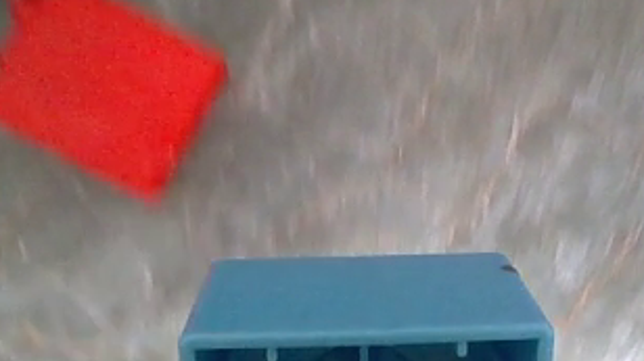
Considering the gripper fingers open to 9cm, is the red lego seen at [93, 80] too wide to fit between them?
nope
Centring the red lego seen at [93, 80] horizontally in the frame: does it need to travel right or left?
right
